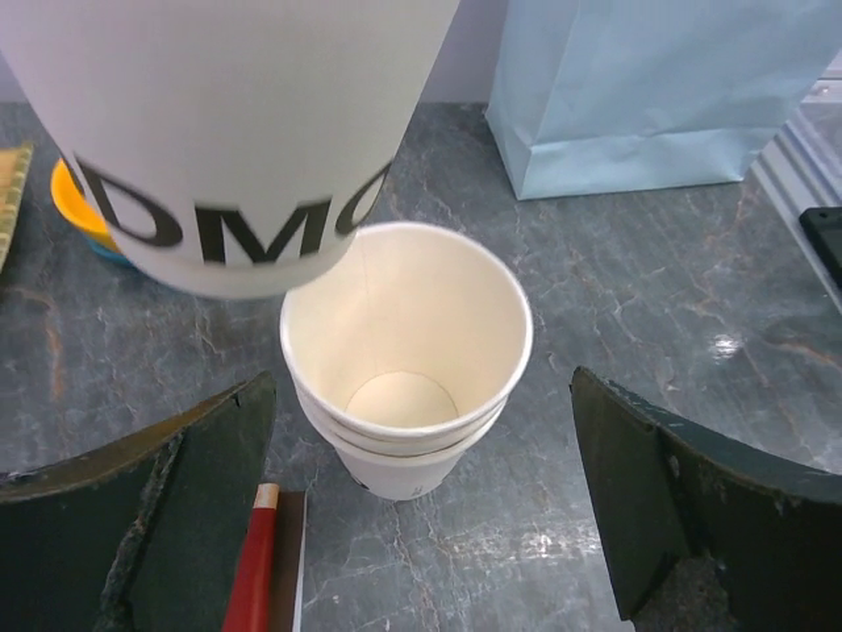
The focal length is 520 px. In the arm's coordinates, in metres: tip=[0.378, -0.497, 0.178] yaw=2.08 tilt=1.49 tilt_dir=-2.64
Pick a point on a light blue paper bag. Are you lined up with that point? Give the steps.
Light blue paper bag: pixel (658, 92)
Spot straight below the gripper: (423, 472)
Error right in the image ≈ 0.162 m
Error up in the image ≈ 0.259 m
Image right, in the arm's axes = (cos(yaw), sin(yaw)) = (cos(2.08), sin(2.08)) = (-0.487, 0.873)
Image up, in the arm's axes = (-sin(yaw), cos(yaw)) = (-0.873, -0.487)
Move = error right * image right + error up * image up = 0.162 * (-0.487, 0.873) + 0.259 * (-0.873, -0.487) = (-0.305, 0.015) m
Target = tip + move = (0.378, -0.497) + (-0.305, 0.015) = (0.073, -0.482) m
Distance to move = sqrt((-0.305)^2 + 0.015^2) = 0.305 m
Lined up (within 0.02 m)? 0.305 >= 0.02, so no
